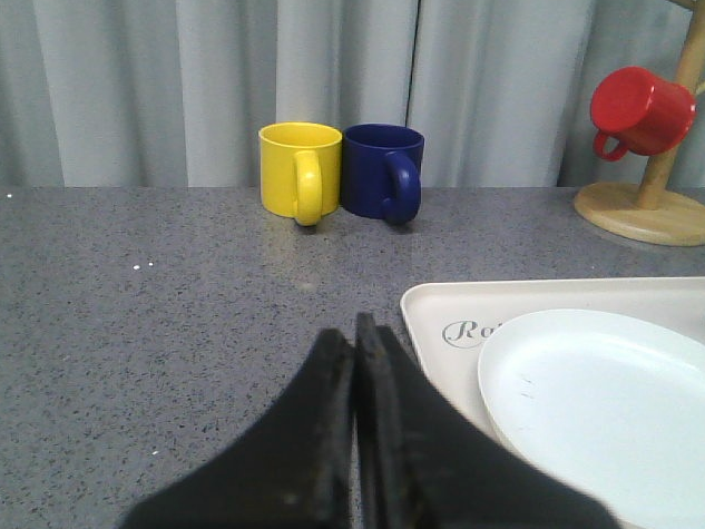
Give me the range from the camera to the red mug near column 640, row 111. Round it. 50 cm
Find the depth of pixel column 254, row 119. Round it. 64 cm
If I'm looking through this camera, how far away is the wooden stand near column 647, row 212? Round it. 61 cm
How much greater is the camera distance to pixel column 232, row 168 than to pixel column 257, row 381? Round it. 28 cm
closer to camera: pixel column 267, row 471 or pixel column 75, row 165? pixel column 267, row 471
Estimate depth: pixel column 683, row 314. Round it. 45 cm
